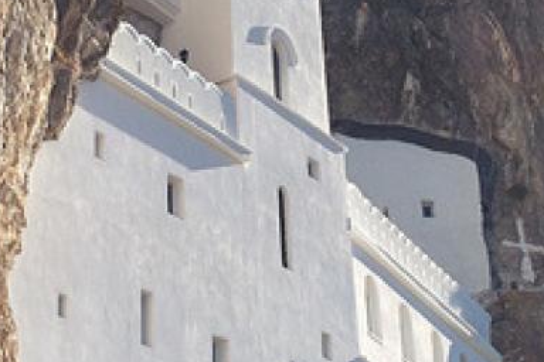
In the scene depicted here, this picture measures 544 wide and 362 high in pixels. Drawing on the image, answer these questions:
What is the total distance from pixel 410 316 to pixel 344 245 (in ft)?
12.0

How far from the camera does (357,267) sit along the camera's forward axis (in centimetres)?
2884

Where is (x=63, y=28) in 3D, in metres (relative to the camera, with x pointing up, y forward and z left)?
(2.10, 20.39, 2.89)

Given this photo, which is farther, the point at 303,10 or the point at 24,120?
the point at 303,10

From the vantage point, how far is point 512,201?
121ft

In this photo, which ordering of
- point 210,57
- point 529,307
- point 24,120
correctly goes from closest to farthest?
point 24,120, point 210,57, point 529,307

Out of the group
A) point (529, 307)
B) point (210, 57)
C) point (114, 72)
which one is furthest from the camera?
point (529, 307)

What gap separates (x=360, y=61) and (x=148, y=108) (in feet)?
47.2

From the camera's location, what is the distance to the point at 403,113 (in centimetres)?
3675

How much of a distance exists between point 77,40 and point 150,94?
2.81m

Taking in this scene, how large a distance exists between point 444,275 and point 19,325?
16062 millimetres

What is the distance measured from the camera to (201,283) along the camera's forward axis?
23133 mm

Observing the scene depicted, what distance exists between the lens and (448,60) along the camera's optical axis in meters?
37.5

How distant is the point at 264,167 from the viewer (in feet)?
85.7

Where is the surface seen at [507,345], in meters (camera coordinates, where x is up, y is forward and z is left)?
(-3.99, 35.49, -5.70)

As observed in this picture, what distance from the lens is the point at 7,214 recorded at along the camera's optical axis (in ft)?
58.3

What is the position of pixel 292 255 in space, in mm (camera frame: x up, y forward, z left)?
(-1321, 26117, -365)

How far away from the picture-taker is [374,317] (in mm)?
29143

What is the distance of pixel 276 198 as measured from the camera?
26.2 m

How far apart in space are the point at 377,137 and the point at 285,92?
8.35m

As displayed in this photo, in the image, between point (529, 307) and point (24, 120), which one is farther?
point (529, 307)

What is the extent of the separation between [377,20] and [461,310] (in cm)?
824

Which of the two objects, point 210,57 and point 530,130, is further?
point 530,130
